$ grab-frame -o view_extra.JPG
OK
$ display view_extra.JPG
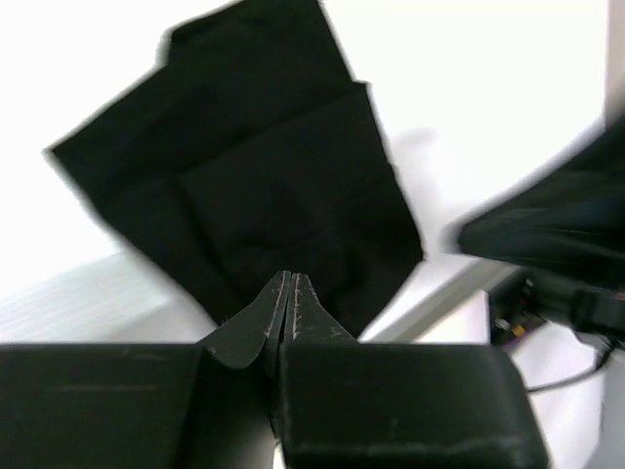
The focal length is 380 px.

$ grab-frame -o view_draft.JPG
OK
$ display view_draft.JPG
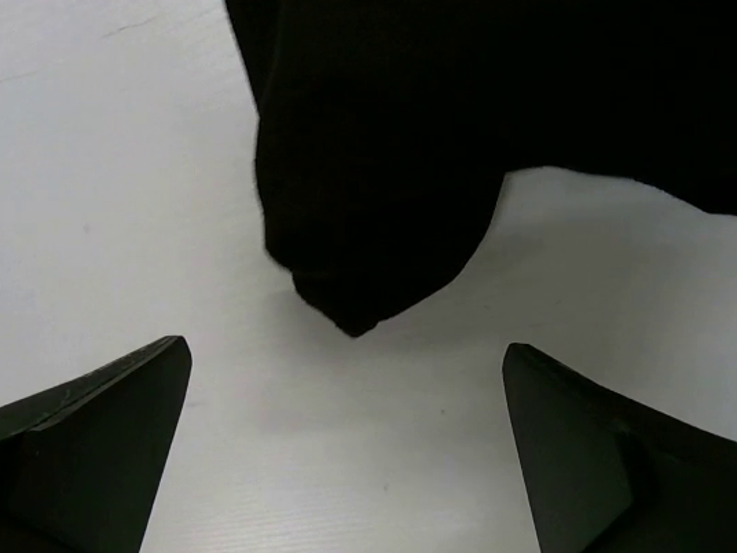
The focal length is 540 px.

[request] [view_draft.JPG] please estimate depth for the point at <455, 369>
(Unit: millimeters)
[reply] I'd estimate 189 mm.
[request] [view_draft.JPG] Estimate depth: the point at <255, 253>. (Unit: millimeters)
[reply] That's 183 mm.
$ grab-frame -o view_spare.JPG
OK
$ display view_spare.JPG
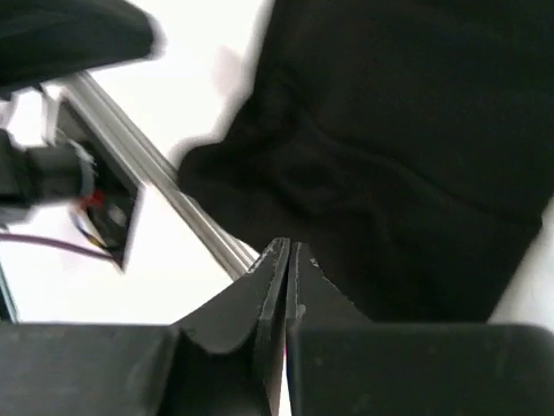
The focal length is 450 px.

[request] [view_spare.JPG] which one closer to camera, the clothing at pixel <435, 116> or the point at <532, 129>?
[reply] I'd say the point at <532, 129>.
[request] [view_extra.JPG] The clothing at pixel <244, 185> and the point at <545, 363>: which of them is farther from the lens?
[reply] Farther: the point at <545, 363>
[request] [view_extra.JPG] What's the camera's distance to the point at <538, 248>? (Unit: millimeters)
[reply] Somewhere near 203 mm.
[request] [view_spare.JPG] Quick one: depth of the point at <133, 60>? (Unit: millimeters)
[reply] Its depth is about 201 mm.
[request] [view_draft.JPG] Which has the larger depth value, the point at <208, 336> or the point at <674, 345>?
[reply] The point at <208, 336> is more distant.
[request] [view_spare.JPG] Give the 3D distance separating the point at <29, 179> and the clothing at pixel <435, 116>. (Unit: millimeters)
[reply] Around 392 mm, point to point.
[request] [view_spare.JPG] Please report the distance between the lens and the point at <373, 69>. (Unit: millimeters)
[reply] I'd say 227 mm.
